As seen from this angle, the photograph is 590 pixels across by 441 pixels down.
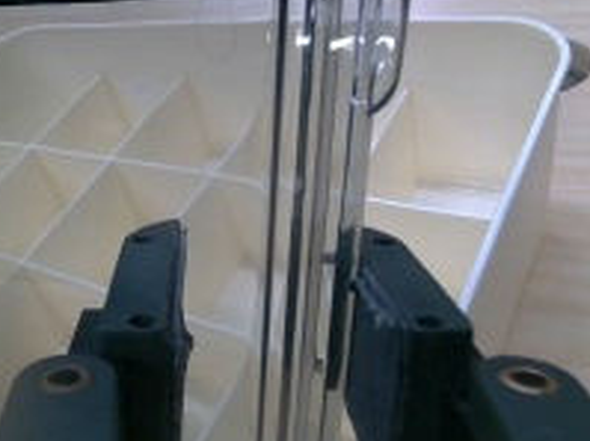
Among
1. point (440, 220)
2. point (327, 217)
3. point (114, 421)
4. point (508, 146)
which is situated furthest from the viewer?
point (508, 146)

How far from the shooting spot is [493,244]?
0.168 meters

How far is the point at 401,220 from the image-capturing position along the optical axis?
0.742ft

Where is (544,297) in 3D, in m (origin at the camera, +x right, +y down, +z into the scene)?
(0.087, 0.028, 0.242)

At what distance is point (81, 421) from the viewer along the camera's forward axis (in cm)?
6.0

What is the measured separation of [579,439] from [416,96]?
213mm

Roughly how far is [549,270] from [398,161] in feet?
0.226

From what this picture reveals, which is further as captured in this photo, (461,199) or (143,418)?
(461,199)

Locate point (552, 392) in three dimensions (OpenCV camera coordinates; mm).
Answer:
(27, 19, 73)

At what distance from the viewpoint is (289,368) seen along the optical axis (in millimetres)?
85

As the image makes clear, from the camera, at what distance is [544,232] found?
10.28 inches

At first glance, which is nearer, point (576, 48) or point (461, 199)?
point (461, 199)

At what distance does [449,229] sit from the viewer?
22.1 cm

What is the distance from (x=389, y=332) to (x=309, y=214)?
0.056 feet

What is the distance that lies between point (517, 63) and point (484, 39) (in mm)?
14

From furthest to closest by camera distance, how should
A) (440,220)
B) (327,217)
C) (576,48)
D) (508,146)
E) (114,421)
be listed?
1. (576,48)
2. (508,146)
3. (440,220)
4. (327,217)
5. (114,421)

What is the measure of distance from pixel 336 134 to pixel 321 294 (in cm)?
2.1

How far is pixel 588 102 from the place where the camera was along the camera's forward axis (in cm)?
30.9

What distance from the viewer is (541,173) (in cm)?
21.4

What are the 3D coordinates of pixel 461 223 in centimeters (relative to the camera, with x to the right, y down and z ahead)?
(5.2, 0.1, 21.7)

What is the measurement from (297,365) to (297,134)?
31mm

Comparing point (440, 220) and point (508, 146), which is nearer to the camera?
point (440, 220)

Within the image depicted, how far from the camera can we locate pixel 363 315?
0.282 ft
